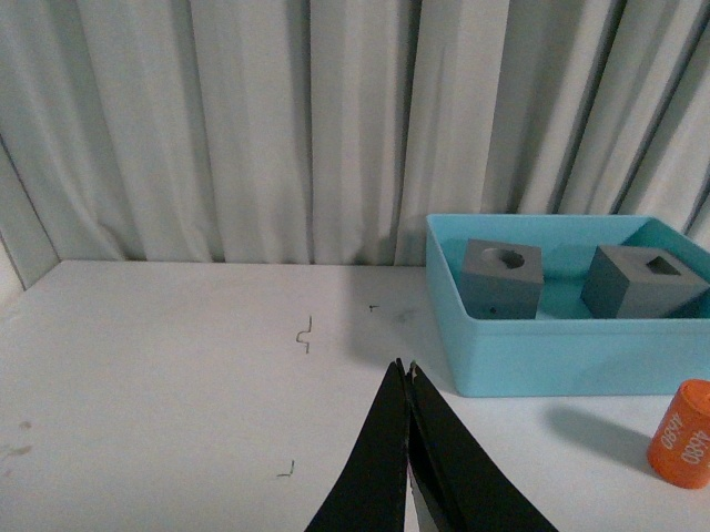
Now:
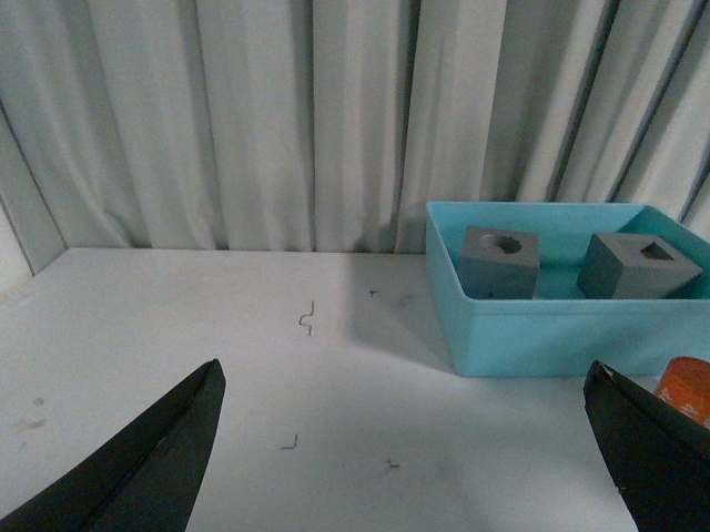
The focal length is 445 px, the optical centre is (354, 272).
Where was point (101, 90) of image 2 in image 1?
[93, 100]
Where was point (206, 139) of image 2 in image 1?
[201, 149]
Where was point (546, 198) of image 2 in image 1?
[549, 209]
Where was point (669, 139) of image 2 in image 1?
[674, 149]
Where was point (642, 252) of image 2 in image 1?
[648, 266]
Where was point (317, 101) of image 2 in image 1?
[315, 111]
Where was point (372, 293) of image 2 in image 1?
[371, 307]
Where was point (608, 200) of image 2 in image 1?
[612, 210]
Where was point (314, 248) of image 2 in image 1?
[312, 261]
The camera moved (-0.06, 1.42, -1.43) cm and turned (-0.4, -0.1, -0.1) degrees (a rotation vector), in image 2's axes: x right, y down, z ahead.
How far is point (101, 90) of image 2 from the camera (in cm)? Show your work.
Match in image 1: (93, 100)
Lens distortion: small
Without the rotation = (93, 100) rotated by (0.4, 0.1, 0.1) degrees = (94, 96)
Shift in x = 94 - 101 = -7 px, too small to triangulate
Estimated depth ≈ 54.5 cm
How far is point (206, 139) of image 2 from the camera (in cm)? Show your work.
Match in image 1: (201, 149)
Lens distortion: small
Without the rotation = (201, 149) rotated by (0.4, 0.1, 0.1) degrees = (202, 145)
Shift in y = 145 - 139 = 6 px, too small to triangulate
Estimated depth ≈ 58.0 cm
